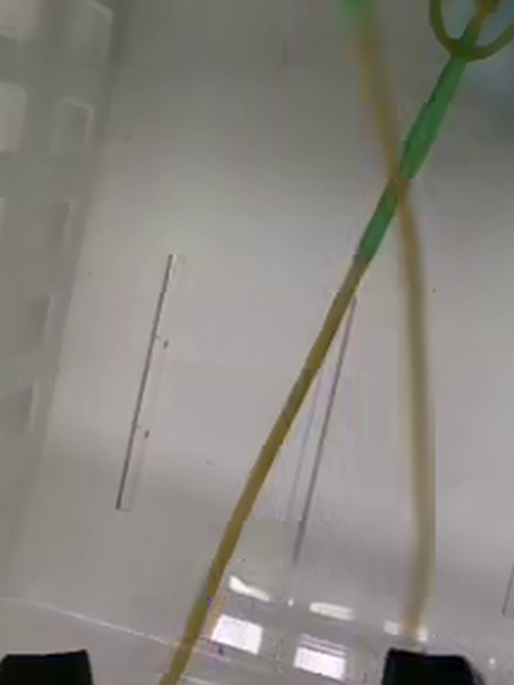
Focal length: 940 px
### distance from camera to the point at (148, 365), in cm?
About 25.7cm.

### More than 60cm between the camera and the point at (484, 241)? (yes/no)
No.

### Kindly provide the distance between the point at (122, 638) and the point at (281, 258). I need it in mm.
About 110mm.

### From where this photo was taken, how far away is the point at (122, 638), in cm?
About 25.9cm.

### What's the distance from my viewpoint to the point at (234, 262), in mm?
About 250mm.

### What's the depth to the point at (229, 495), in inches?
About 10.2in.

